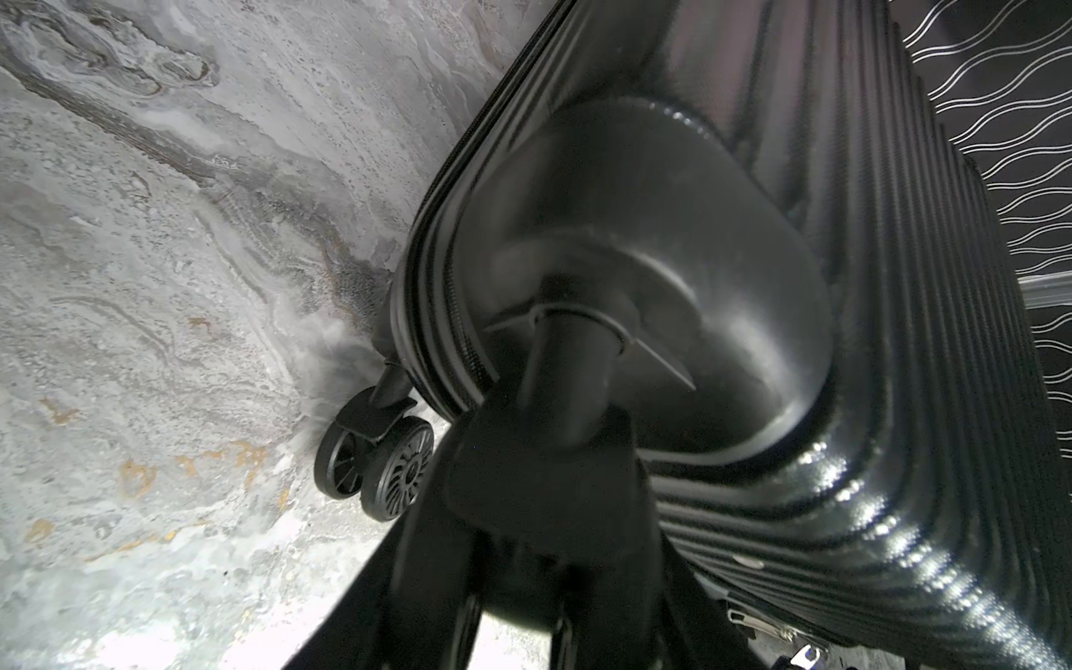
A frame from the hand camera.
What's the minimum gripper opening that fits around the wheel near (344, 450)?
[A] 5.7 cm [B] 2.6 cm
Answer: [B] 2.6 cm
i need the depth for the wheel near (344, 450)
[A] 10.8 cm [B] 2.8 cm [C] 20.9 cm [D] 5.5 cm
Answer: [C] 20.9 cm
